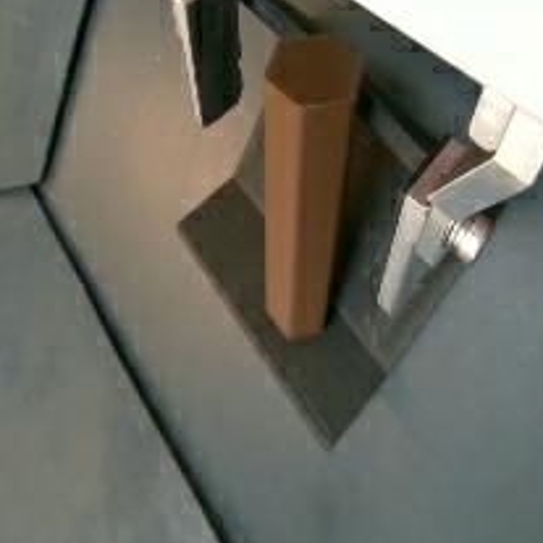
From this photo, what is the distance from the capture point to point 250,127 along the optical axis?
0.236 meters

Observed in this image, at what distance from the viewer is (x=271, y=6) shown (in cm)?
15.4

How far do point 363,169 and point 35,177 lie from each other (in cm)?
30.1

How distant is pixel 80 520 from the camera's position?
0.277 metres

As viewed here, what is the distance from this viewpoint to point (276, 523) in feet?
0.837

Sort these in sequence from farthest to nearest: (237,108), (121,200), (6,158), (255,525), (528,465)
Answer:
(6,158) → (121,200) → (255,525) → (237,108) → (528,465)

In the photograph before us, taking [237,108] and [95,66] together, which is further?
[95,66]

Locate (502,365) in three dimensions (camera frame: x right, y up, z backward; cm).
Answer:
(10.0, -3.1, -17.5)

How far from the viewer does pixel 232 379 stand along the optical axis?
0.866 feet

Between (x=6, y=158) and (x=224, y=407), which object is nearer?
(x=224, y=407)

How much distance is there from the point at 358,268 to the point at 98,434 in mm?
211

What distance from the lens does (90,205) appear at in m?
0.331

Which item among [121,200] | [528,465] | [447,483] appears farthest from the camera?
[121,200]

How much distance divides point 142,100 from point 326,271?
0.183 meters

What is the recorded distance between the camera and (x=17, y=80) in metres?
0.322

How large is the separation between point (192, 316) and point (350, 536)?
0.460 feet

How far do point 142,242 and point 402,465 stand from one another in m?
0.205

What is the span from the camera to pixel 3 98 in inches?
12.92

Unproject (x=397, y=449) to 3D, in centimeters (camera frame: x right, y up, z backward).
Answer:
(6.4, -6.8, -20.6)

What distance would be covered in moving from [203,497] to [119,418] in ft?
0.243

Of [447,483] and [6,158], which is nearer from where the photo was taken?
[447,483]

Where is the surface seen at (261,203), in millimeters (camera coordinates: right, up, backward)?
(-6, 29, -229)

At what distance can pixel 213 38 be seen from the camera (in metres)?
0.147
